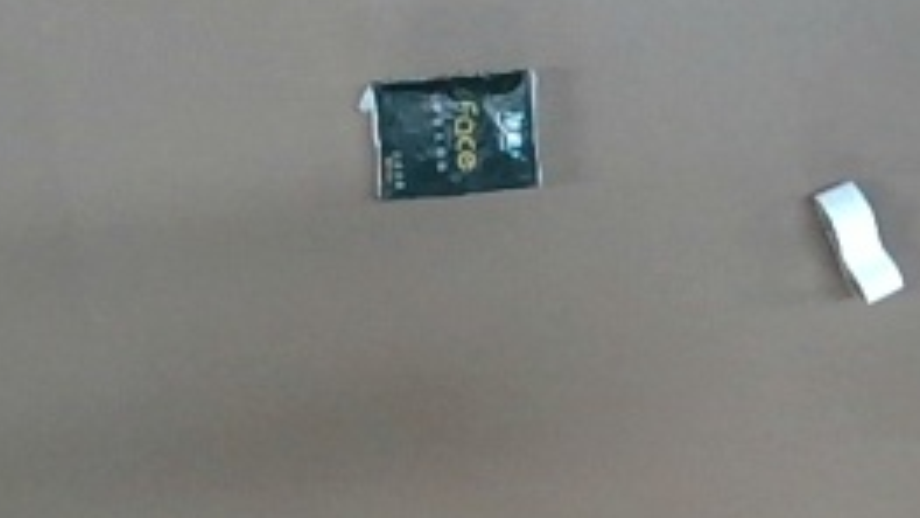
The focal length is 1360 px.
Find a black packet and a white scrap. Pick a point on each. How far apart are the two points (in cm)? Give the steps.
Black packet: at (460, 138), depth ≈ 62.7 cm
White scrap: at (858, 243), depth ≈ 61.7 cm
Difference in the image plane ≈ 18.9 cm
Depth difference = 62.7 − 61.7 = 1.0 cm
Straight-line distance = √(difference in the image plane² + depth difference²) = √(18.9² + 1.0²) = 18.9 cm
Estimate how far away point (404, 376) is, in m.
0.655
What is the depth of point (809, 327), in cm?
64.6
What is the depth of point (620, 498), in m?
0.664
